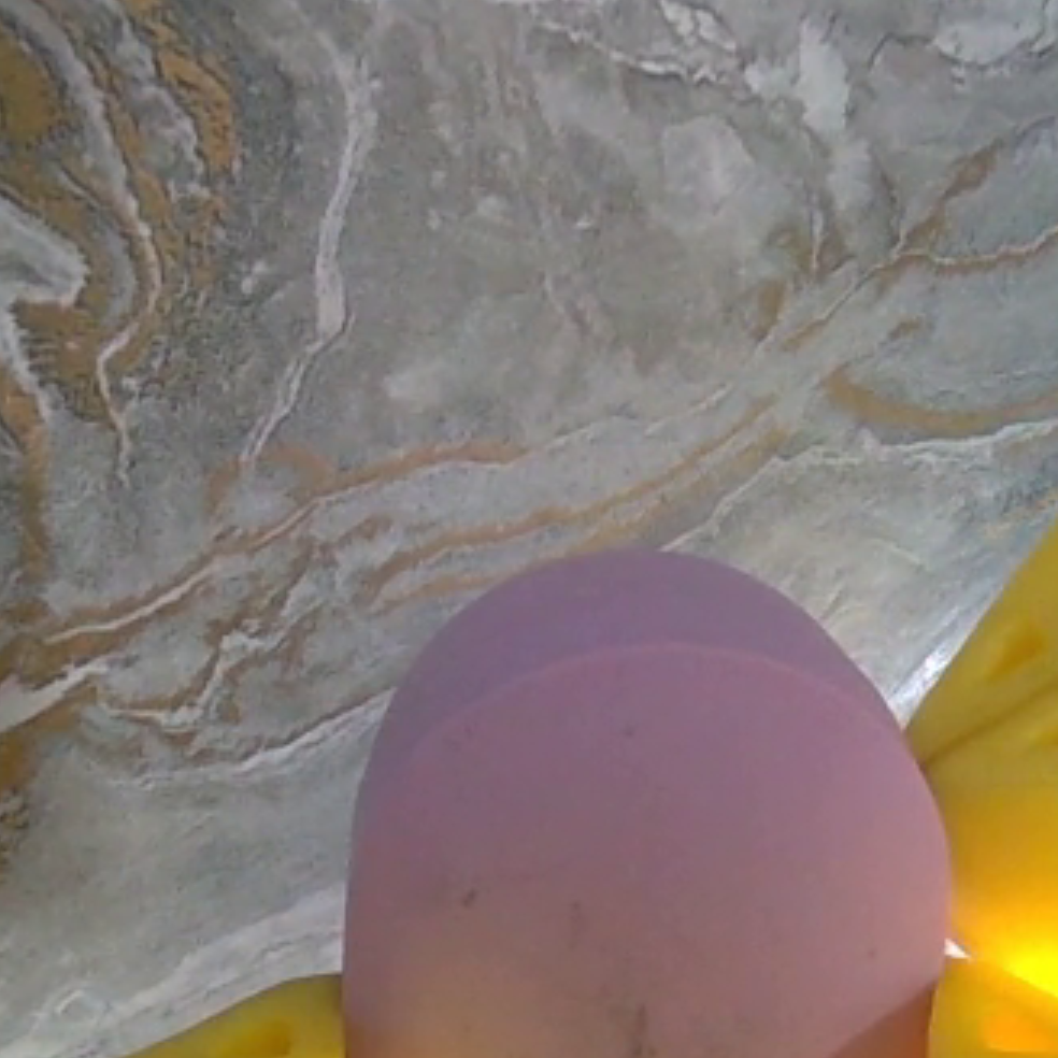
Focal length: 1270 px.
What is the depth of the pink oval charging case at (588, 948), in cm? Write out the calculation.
Real size: about 3.8 cm
Endpoints: (348, 935), (937, 969)
Size in pixels = sqrt((937 - 348)^2 + (969 - 935)^2) = 590 px
Distance from the camera = focal length * real size / size in pixels = 1270 * 3.8 / 590 = 8.2 cm
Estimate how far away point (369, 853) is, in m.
0.08
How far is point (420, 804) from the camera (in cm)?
7.6
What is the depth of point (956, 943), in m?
0.10
